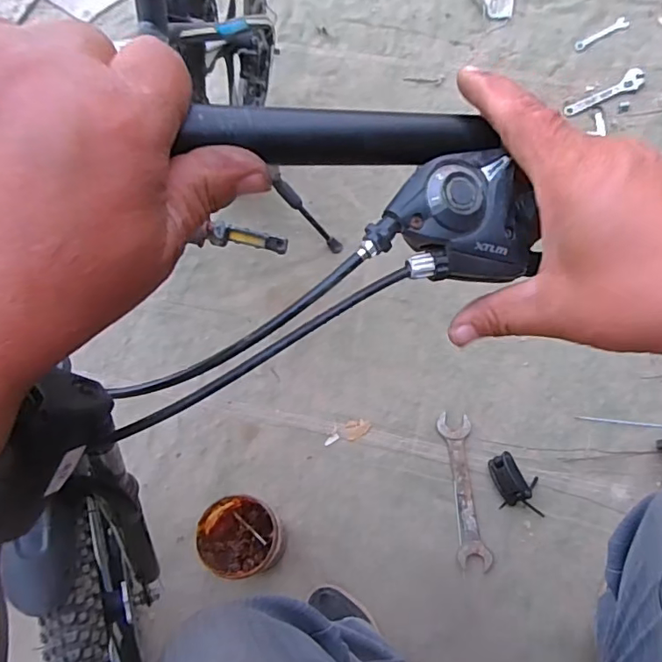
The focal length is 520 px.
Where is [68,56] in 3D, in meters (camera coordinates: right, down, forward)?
(-0.076, -0.078, 0.177)

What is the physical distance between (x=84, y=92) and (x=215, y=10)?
35.82 inches

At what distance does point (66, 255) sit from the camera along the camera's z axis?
0.167m

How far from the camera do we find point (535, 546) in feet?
2.606

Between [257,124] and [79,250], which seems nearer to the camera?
[79,250]

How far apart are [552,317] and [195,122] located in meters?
0.166

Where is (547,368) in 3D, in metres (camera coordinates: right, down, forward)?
(0.403, 0.077, 0.917)

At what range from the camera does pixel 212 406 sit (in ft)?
3.313

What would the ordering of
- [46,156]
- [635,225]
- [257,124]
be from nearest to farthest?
[46,156]
[635,225]
[257,124]

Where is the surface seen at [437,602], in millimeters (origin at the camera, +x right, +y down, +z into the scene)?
(176, 448, 769)

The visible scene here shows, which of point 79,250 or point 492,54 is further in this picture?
point 492,54

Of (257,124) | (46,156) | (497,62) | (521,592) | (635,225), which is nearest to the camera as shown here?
(46,156)

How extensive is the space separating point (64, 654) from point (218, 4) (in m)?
1.001

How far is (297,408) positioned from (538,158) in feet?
2.575

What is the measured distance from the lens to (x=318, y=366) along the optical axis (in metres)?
1.009

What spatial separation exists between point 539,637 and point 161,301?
92.0cm

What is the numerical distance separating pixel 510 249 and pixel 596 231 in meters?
0.045

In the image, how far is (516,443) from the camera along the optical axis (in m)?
0.892

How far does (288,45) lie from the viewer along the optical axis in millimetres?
1302

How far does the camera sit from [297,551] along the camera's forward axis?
84.8 cm

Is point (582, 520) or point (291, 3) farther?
point (291, 3)

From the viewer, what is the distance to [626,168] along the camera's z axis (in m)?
0.206

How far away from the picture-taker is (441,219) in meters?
0.237
